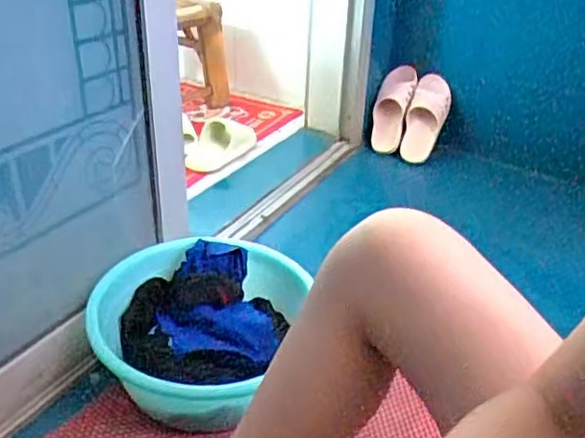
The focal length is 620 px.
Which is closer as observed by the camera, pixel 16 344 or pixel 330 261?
pixel 330 261

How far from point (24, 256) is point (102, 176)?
0.144 meters

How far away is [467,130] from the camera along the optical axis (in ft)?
4.735

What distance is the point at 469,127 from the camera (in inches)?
56.75

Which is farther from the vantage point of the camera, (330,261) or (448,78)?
(448,78)

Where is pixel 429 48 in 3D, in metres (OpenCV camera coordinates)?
(0.322, -0.400, 1.468)

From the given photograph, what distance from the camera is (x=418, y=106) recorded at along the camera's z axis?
1.488 metres

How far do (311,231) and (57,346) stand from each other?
624mm

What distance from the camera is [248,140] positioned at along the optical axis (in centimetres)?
144.7

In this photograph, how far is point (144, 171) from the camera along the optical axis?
0.885 m

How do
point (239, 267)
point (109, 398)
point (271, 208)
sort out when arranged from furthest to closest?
1. point (271, 208)
2. point (239, 267)
3. point (109, 398)

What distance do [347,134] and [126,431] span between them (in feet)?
3.025

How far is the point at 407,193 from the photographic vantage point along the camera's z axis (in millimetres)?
1443

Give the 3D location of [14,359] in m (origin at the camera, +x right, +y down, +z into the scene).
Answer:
(-0.355, 0.179, 0.777)

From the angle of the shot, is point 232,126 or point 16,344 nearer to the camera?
point 16,344

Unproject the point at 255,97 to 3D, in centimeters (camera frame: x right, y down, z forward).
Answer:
(-10.9, -35.5, 180.4)

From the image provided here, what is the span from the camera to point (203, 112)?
62.71 inches

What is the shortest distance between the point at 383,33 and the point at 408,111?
0.628 ft

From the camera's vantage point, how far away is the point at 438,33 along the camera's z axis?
1.442 meters

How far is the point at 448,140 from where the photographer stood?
4.787 feet

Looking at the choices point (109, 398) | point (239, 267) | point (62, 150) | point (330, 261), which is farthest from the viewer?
point (239, 267)

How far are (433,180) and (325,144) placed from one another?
1.029 ft

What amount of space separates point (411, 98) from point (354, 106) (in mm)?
138
